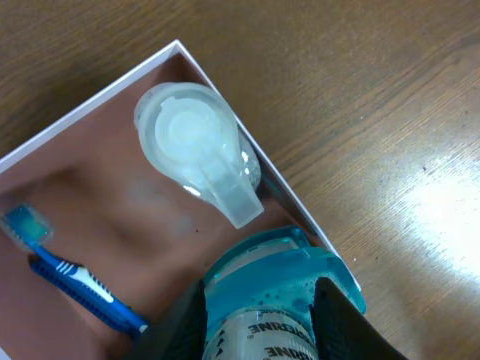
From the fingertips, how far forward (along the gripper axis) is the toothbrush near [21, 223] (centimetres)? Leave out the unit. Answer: 13.9
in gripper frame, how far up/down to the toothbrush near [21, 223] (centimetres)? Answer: down by 6.8
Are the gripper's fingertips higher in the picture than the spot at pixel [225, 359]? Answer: yes
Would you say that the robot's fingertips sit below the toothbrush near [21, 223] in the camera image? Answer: yes
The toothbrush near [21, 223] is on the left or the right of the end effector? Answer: left
